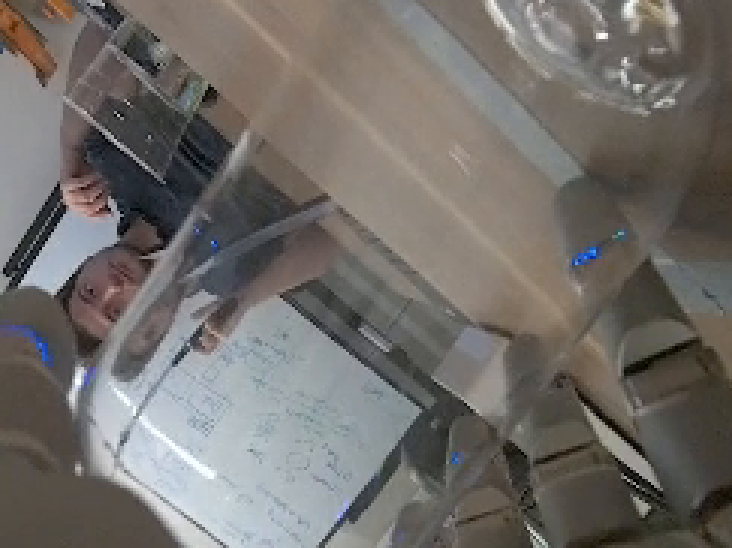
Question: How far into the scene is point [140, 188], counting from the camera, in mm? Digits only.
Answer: 1445

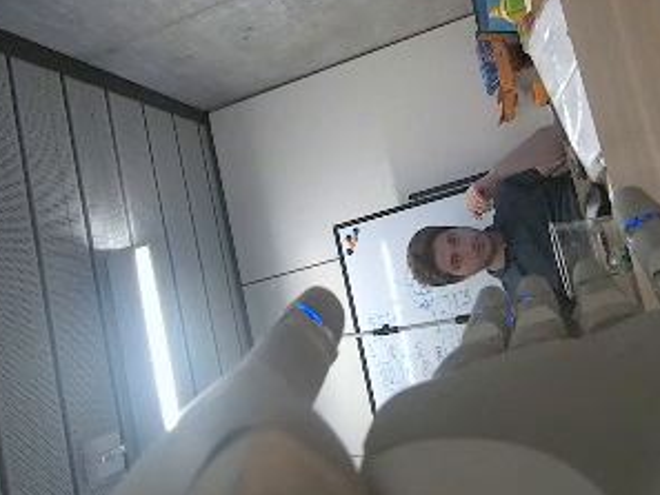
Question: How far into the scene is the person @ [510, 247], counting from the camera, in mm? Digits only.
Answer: 1530

